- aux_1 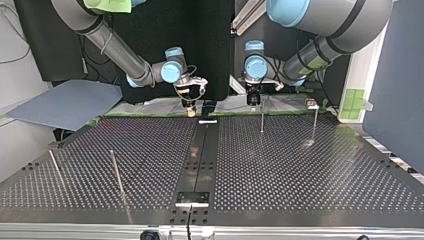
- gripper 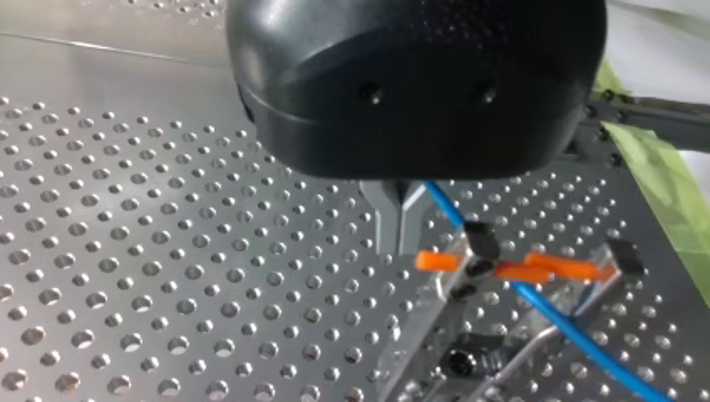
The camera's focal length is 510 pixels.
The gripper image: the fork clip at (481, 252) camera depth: 8.0 centimetres
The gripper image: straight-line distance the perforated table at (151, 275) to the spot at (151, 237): 2.3 centimetres
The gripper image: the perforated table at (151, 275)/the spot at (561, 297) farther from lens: The perforated table at (151, 275)
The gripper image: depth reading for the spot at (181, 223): 27.6 centimetres
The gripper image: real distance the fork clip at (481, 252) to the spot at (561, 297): 2.9 centimetres
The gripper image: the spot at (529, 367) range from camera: 10.9 centimetres
